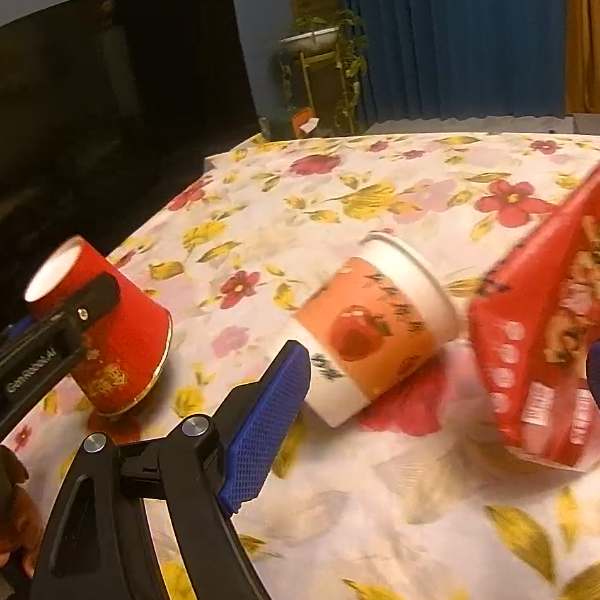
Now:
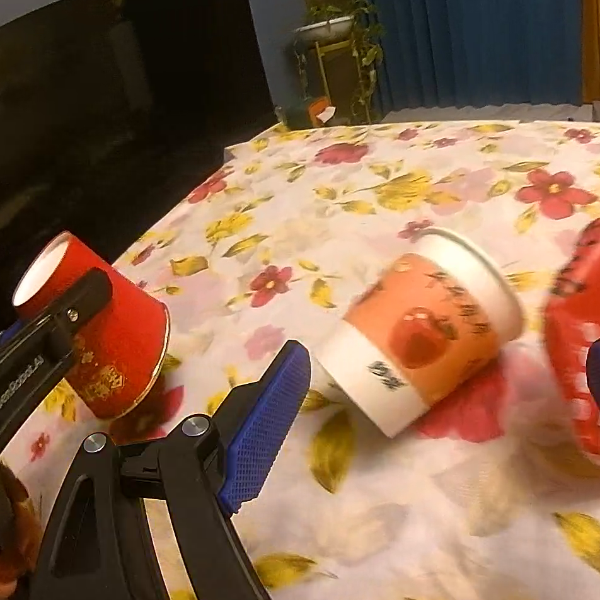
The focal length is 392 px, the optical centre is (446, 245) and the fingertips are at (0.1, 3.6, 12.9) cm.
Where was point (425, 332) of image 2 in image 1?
[361, 328]
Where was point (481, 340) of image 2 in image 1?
[416, 338]
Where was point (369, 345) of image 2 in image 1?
[312, 340]
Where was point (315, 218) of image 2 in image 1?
[284, 226]
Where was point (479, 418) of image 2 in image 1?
[419, 414]
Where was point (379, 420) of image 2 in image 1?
[321, 410]
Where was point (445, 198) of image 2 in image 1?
[407, 207]
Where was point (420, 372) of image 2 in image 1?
[356, 365]
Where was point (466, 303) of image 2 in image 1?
[400, 302]
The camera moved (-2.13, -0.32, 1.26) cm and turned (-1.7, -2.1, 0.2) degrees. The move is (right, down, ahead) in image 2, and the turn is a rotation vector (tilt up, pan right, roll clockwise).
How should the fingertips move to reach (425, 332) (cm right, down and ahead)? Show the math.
Same point in image 1: (361, 328)
Lens distortion: small
Without the rotation = (361, 328) rotated by (1.7, 2.1, -0.2) degrees = (377, 316)
Shift in x = 377 - 425 = -48 px
Pixels from centre = 377 - 446 = -69 px
Depth = (focal length × move right - pixels from centre × move ahead) / shift = (392 × (-2.13) - (-69) × 1.26) / (-48) = (-834.96 - (-86.94)) / (-48) = -748.02 / (-48) = 15.6 cm
Right of the camera = (x - centre x) × depth / focal length = (425 - 446) × 15.6 / 392 = -0.8 cm
Down from the camera = (y - centre y) × depth / focal length = (332 - 245) × 15.6 / 392 = 3.5 cm
From the fingertips = (right, down, depth) - fingertips = (-0.8, 3.5, 15.6) - (0.1, 3.6, 12.9) = (-0.9, -0.1, 2.7) cm
Would closing now pinch that exact spot? no
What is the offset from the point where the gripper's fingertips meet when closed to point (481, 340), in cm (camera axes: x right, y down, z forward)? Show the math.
Same point in image 1: (416, 338)
Lens distortion: small
Without the rotation = (416, 338) rotated by (1.7, 2.1, -0.2) degrees = (431, 326)
Shift in x = 431 - 481 = -50 px
Pixels from centre = 431 - 446 = -15 px
Depth = (focal length × move right - pixels from centre × move ahead) / shift = (392 × (-2.13) - (-15) × 1.26) / (-50) = (-834.96 - (-18.9)) / (-50) = -816.06 / (-50) = 16.3 cm
Right of the camera ≈ 1.5 cm
Down from the camera ≈ 4.1 cm
From the fingertips = (right, down, depth) - fingertips = (1.5, 4.1, 16.3) - (0.1, 3.6, 12.9) = (1.4, 0.5, 3.4) cm
Would closing now pinch that exact spot? no
